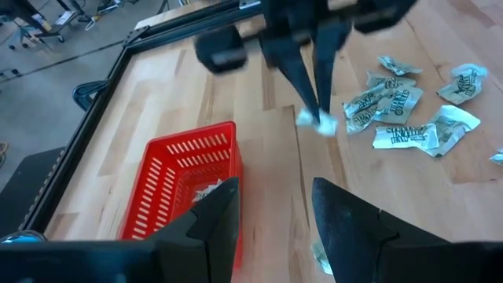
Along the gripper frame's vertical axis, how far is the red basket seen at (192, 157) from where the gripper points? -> Move the gripper 68 mm down.
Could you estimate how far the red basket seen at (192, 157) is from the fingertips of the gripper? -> Around 222 mm, I'd say.
